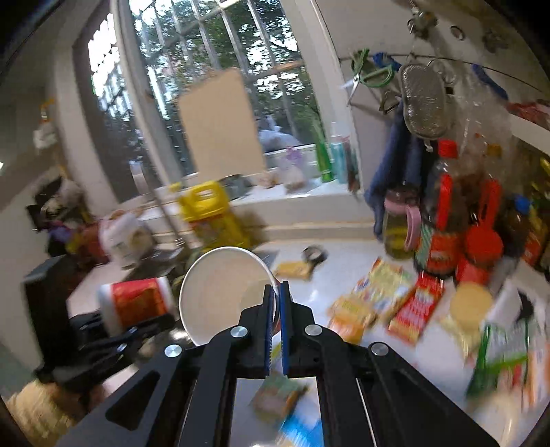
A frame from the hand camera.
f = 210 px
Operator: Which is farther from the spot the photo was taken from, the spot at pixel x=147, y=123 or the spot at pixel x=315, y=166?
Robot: the spot at pixel x=147, y=123
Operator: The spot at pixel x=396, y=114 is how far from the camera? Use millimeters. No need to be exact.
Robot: around 286 millimetres
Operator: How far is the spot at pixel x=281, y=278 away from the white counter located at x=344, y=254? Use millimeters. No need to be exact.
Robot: around 155 millimetres
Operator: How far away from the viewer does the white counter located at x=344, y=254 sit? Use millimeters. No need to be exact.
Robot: around 472 millimetres
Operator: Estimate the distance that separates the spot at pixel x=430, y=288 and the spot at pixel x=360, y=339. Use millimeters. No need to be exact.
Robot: around 159 millimetres
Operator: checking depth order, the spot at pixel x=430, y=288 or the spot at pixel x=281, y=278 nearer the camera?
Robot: the spot at pixel x=430, y=288
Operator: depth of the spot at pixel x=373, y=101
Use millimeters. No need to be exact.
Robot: around 305 millimetres
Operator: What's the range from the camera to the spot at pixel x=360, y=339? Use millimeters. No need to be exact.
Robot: around 296 millimetres
